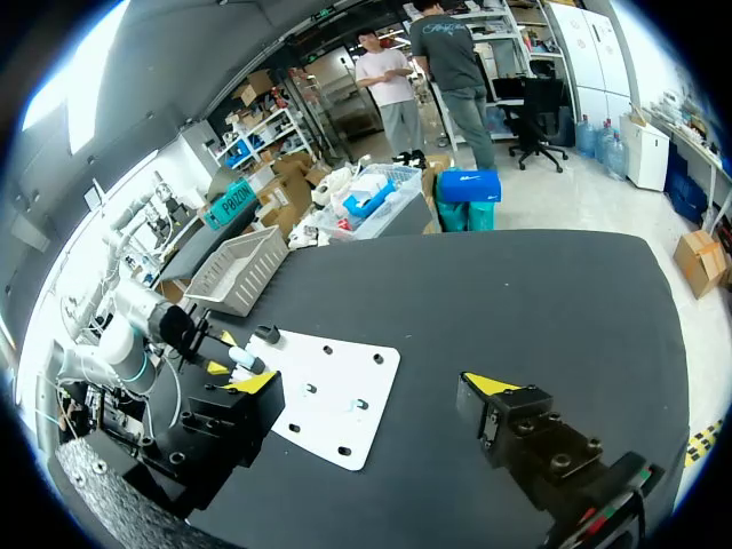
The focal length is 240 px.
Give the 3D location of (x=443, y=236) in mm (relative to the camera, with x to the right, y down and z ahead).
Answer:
(128, -91, 410)

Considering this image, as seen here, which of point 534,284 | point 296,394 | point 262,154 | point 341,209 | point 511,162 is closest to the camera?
point 534,284

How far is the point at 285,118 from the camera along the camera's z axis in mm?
2850

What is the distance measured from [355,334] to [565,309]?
294 millimetres

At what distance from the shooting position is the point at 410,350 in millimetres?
294

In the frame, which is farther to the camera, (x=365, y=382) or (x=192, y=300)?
(x=192, y=300)

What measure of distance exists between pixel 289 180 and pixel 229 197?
151.7 cm

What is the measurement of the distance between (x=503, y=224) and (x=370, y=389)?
5.107ft

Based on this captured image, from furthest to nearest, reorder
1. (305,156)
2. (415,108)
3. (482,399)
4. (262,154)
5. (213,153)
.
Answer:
(213,153) > (262,154) > (305,156) > (415,108) > (482,399)

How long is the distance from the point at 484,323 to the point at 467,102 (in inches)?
69.50

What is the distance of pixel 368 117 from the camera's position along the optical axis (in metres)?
4.35

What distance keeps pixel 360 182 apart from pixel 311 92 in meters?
3.22

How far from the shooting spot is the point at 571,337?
0.677ft

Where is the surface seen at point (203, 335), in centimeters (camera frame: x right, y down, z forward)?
(-30.8, 8.9, 35.8)

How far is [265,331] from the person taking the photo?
0.38 metres

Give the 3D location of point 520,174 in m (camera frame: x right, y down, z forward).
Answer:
(1.365, -1.029, 1.714)

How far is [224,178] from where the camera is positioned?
10.215 ft

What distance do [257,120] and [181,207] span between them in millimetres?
2763

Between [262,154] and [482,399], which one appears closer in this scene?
[482,399]

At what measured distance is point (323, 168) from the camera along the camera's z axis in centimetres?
292.3

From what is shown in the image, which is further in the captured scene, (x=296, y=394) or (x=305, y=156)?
(x=305, y=156)

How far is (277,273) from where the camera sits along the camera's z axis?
22.16 inches

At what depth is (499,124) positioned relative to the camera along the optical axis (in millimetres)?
2038
